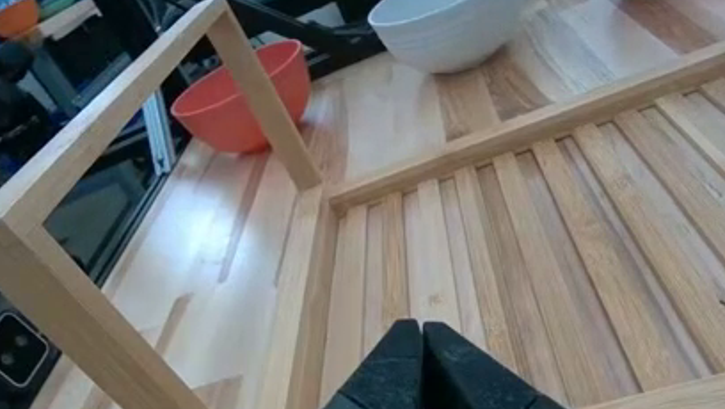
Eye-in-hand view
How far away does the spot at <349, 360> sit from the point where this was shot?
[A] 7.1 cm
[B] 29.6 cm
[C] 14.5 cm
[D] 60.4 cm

[B]

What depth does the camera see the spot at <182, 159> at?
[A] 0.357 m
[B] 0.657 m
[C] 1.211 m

[B]

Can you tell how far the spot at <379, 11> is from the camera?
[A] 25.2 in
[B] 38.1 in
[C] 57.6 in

[A]

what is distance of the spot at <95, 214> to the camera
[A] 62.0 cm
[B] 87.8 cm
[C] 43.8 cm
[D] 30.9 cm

[A]

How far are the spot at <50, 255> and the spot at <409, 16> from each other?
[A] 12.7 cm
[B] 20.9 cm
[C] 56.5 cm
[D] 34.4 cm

[C]

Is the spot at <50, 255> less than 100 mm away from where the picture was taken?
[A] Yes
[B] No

[B]

